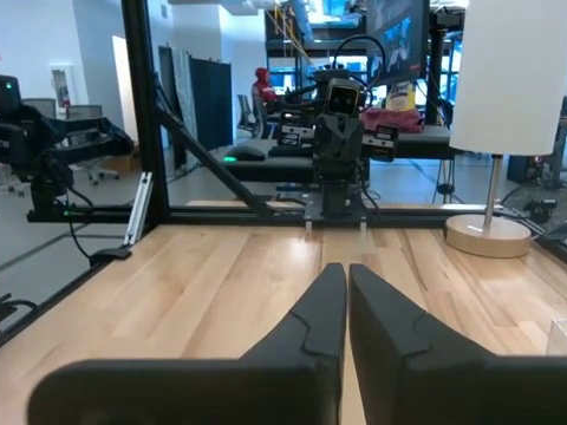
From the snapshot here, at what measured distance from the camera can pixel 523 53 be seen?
1.735 ft

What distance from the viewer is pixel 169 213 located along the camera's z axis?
0.803 meters

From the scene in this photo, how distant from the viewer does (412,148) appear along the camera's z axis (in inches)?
42.39

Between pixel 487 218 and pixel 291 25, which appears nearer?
pixel 487 218

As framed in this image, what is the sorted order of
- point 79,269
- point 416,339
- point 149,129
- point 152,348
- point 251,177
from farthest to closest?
1. point 251,177
2. point 149,129
3. point 79,269
4. point 152,348
5. point 416,339

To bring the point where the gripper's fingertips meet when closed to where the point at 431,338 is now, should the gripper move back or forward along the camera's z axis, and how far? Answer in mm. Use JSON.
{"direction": "back", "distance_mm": 45}

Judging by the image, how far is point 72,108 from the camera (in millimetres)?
4469

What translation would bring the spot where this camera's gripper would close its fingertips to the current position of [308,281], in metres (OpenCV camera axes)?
(0.019, 0.080, 0.440)

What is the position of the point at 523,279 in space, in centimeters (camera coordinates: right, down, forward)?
(35.1, 9.7, 53.1)

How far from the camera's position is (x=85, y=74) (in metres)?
4.629

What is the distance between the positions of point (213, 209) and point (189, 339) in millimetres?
430

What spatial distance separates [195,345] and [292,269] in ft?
0.683

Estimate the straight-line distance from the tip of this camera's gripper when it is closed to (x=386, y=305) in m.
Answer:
0.032

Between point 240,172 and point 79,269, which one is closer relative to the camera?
point 79,269

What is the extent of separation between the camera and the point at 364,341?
8.3 centimetres

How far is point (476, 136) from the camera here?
593mm

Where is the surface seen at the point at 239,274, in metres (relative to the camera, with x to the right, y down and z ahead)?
(-0.065, 0.092, 0.576)

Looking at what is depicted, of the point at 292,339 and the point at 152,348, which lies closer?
the point at 292,339

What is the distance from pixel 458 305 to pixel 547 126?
314 mm

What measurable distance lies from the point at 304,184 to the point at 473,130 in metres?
0.571

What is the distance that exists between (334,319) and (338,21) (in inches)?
203.48

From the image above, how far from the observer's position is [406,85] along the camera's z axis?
1.121 meters

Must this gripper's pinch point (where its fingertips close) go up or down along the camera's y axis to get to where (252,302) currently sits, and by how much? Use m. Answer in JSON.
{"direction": "down", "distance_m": 0.097}

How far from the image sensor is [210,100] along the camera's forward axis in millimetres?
5244

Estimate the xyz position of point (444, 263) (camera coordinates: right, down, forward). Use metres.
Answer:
(0.255, 0.081, 0.586)

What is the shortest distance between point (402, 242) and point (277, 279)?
0.258 metres

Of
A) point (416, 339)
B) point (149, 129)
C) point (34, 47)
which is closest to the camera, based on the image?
point (416, 339)
